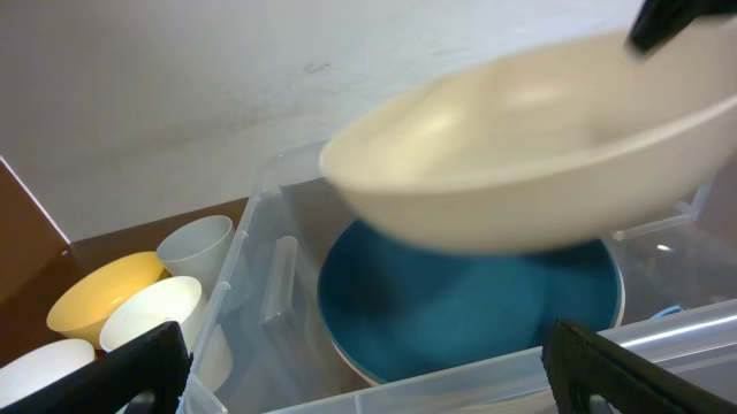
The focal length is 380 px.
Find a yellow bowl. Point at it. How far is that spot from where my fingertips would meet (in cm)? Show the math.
Where the fingertips would meet: pixel (366, 340), depth ≈ 9.5 cm
Yellow bowl: pixel (81, 312), depth ≈ 40.2 cm
Ahead = object depth - fingertip depth = 40.2 - 9.5 = 30.7 cm
Right of the fingertips ≈ -31.3 cm
Down from the fingertips ≈ 8.0 cm
Distance = sqrt(ahead^2 + right^2 + down^2) = sqrt(30.7^2 + (-31.3)^2 + 8.0^2) = 44.6 cm
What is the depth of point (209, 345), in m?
0.17
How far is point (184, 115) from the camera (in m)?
0.57
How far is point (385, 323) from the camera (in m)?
0.28
